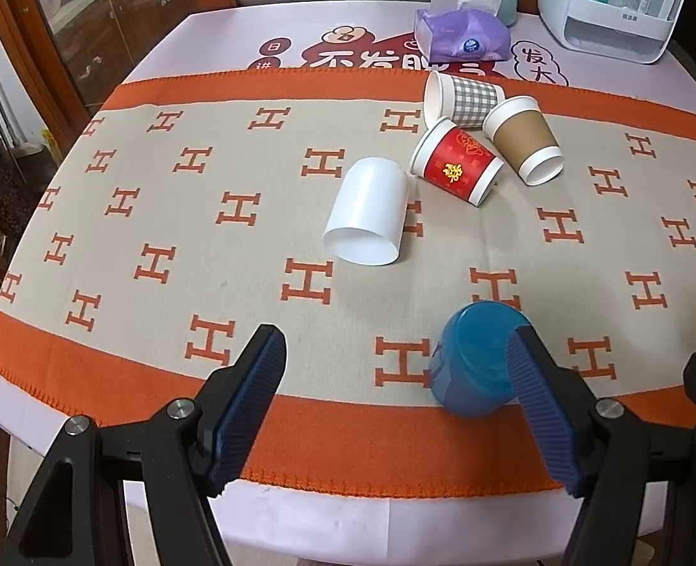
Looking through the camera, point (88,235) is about 0.434 m away.
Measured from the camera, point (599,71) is 0.521 m away.
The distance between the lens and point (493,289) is 0.360 m.
